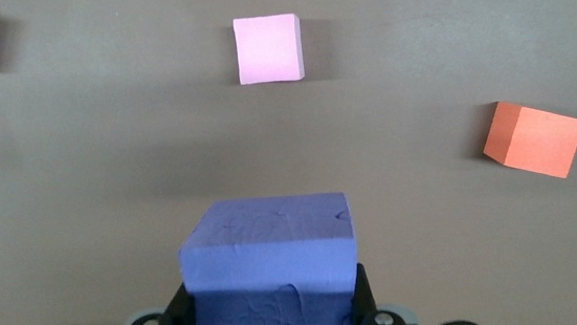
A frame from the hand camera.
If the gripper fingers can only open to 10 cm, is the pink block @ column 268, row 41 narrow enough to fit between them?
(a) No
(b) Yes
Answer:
b
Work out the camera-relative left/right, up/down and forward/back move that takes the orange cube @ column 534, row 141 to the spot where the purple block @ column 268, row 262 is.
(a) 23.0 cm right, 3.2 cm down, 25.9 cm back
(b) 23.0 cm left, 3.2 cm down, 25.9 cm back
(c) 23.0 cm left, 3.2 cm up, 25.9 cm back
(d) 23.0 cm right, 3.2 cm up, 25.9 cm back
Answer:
b
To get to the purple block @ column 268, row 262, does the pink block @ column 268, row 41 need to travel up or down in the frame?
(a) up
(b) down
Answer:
b
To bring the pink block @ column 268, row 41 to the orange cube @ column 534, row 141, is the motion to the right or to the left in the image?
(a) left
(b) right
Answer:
b
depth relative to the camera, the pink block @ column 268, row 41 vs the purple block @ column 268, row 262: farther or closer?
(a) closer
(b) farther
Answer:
b
